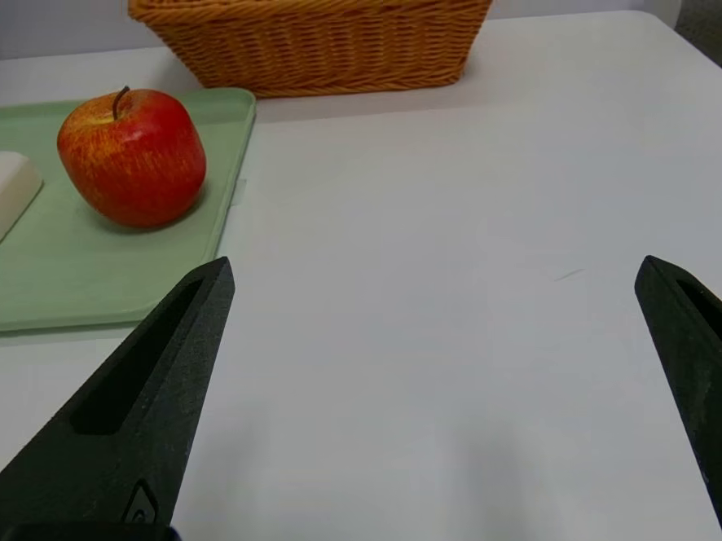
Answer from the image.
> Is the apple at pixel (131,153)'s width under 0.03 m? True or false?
false
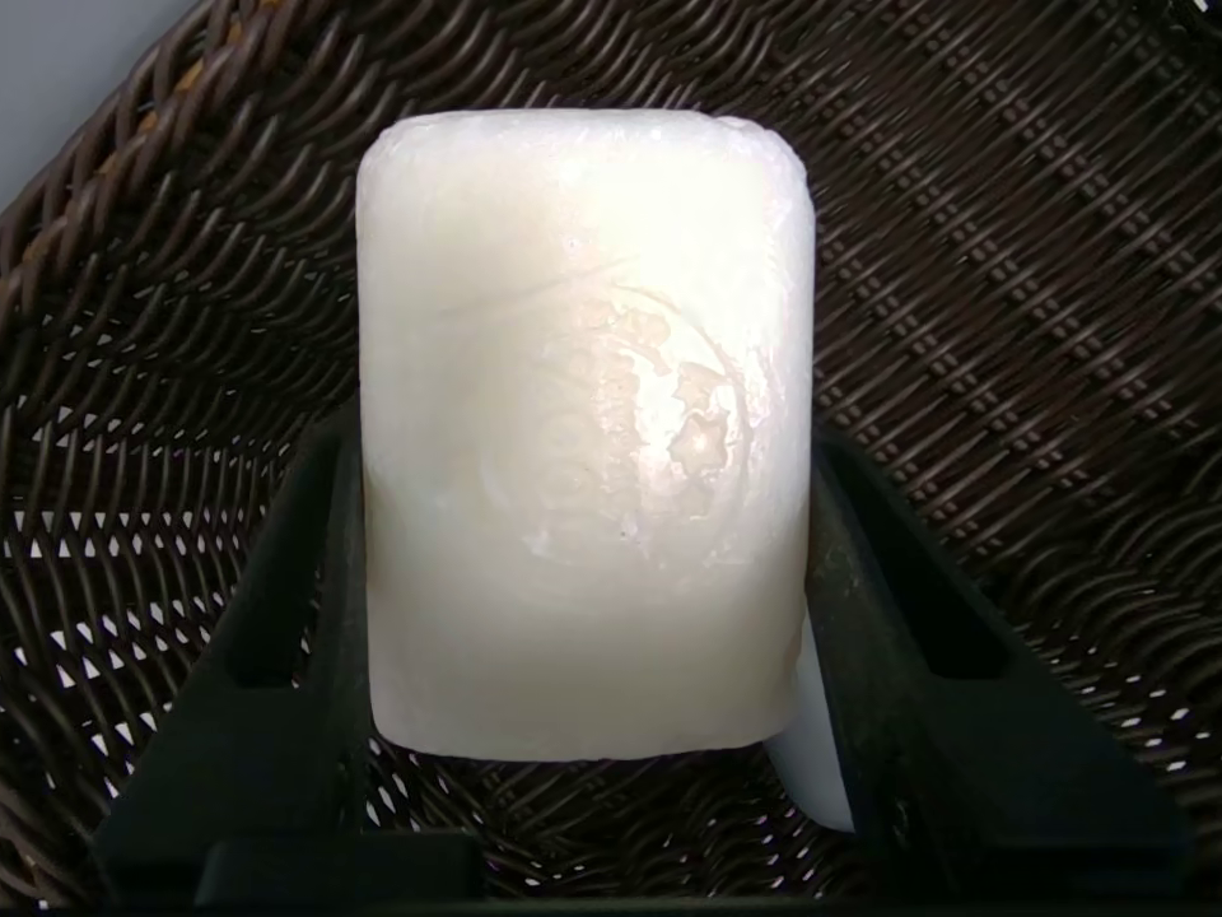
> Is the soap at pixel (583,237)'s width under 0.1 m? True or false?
true
